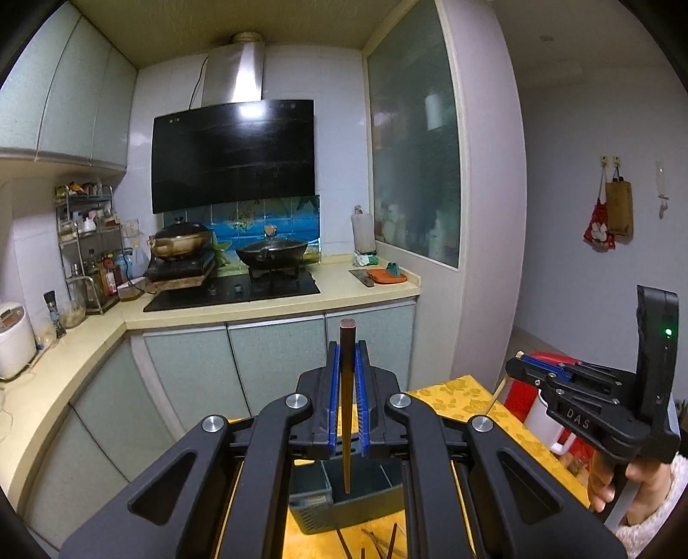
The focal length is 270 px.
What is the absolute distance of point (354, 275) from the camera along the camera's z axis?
48.75 inches

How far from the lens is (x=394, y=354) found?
3.679 ft

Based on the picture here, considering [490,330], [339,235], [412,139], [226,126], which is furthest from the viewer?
[339,235]

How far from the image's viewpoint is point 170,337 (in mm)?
828

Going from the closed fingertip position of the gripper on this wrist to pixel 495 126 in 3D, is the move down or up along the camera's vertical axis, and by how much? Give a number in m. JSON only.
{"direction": "up", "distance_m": 0.562}

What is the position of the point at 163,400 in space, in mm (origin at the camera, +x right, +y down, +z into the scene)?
(-792, 508, 889)

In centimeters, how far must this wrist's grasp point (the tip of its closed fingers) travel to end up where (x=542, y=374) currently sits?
16.4

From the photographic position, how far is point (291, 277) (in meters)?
1.197

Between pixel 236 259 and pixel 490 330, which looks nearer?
pixel 490 330

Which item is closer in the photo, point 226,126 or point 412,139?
point 412,139

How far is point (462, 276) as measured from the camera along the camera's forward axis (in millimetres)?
782

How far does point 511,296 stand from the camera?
2.844 feet

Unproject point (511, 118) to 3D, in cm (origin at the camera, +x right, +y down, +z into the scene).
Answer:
(59.7, -59.2, 66.0)

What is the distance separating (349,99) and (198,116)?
0.842 metres

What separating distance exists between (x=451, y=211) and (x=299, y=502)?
0.857m

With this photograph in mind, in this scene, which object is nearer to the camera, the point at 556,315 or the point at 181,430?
the point at 181,430

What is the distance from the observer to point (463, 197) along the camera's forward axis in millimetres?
719

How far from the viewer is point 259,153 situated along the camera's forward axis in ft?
3.664

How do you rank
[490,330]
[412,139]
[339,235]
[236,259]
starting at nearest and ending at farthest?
[490,330] < [412,139] < [236,259] < [339,235]

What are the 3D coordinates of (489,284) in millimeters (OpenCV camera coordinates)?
(500, -4, 810)

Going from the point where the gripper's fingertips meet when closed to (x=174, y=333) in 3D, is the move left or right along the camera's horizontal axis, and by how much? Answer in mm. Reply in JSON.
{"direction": "left", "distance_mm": 626}

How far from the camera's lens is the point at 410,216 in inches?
42.54

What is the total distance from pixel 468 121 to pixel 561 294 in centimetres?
165.1

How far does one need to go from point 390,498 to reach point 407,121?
4.010 ft

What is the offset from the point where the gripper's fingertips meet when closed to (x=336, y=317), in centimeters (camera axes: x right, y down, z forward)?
(-2.7, 8.6, 85.8)

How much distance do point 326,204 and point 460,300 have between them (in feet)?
3.005

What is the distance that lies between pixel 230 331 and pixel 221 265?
591 millimetres
